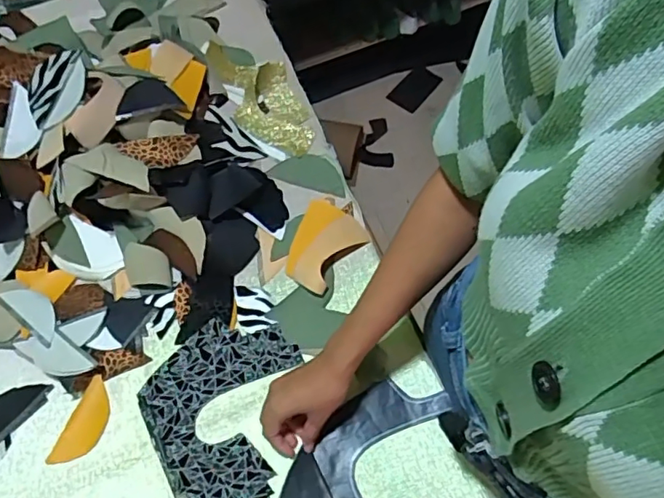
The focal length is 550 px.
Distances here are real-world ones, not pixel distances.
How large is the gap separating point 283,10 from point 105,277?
2.346 feet

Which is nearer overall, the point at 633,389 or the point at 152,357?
the point at 633,389

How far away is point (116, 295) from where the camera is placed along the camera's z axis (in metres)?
0.69

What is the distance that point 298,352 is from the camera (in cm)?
66.5

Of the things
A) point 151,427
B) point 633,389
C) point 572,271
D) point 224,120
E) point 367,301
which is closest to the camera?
point 633,389

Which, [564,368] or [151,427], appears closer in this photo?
[564,368]

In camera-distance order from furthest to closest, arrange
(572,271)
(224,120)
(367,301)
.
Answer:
(224,120)
(367,301)
(572,271)

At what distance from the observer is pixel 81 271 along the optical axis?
0.70m

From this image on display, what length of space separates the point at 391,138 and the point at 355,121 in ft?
0.40

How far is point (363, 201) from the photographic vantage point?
1595mm

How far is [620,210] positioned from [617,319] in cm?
4.8

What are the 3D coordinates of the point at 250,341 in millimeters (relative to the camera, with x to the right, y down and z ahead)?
(-99, 113, 672)

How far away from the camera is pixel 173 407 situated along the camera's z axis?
2.097ft

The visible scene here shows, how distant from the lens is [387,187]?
1614 millimetres

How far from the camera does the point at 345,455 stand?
24.28 inches

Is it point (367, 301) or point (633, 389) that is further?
point (367, 301)

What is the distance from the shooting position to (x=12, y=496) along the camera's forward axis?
0.61m

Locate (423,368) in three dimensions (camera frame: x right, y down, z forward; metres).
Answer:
(0.106, 0.138, 0.644)

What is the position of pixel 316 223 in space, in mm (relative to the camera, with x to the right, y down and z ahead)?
(-20, -34, 731)

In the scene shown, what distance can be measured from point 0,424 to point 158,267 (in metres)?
0.26

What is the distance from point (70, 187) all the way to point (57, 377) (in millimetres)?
225

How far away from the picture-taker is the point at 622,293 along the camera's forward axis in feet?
0.80

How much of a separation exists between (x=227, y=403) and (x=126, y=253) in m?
0.22
